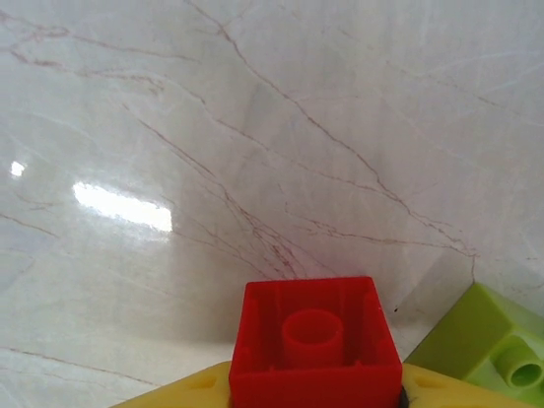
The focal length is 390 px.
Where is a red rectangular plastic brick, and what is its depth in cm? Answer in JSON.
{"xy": [306, 320], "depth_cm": 8.7}
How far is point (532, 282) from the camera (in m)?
0.104
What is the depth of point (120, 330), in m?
0.099
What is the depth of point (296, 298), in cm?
9.3
